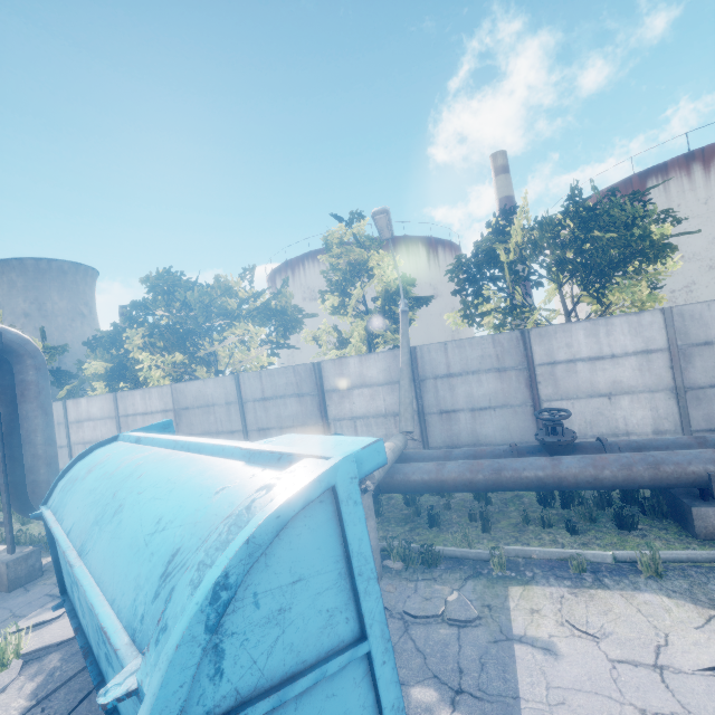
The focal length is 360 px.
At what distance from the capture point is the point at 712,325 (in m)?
7.79

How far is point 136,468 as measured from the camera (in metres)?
3.91

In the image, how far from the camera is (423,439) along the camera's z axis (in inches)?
387

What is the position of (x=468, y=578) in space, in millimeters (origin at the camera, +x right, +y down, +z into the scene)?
(1666, 3308, 5359)

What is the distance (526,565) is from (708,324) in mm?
6829

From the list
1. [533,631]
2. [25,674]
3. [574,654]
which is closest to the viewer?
[574,654]

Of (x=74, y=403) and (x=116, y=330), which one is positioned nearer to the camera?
(x=74, y=403)

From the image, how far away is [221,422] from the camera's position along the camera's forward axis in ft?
39.4

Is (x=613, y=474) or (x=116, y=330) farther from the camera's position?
(x=116, y=330)

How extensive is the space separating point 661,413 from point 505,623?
21.6 ft

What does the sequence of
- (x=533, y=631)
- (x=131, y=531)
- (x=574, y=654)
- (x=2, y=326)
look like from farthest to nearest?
(x=2, y=326) > (x=533, y=631) > (x=574, y=654) > (x=131, y=531)

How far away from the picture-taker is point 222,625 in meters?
1.59

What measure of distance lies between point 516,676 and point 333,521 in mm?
3309

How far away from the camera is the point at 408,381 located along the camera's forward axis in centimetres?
916

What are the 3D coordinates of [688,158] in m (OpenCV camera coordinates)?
(54.00, -32.51, 58.28)

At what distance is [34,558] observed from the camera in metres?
7.31

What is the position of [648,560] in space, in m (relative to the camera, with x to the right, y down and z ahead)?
(3.98, 2.77, 4.89)

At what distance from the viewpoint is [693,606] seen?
4.25 m

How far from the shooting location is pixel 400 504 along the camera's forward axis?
853cm

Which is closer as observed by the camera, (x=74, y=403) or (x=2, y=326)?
(x=2, y=326)

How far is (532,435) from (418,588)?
17.4ft

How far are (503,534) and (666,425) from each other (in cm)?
491

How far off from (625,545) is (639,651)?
2.27 meters
